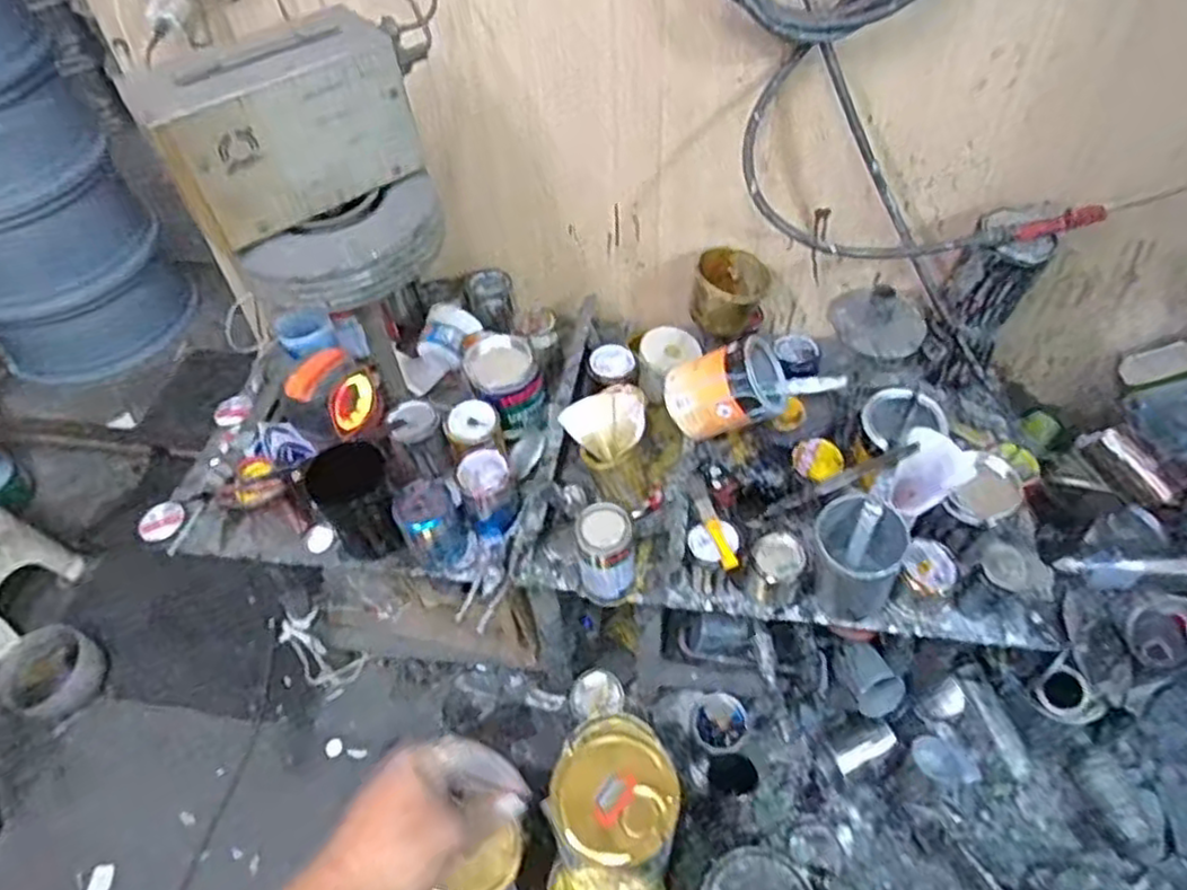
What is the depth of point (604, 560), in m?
0.928
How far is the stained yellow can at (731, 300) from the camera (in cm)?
119.5
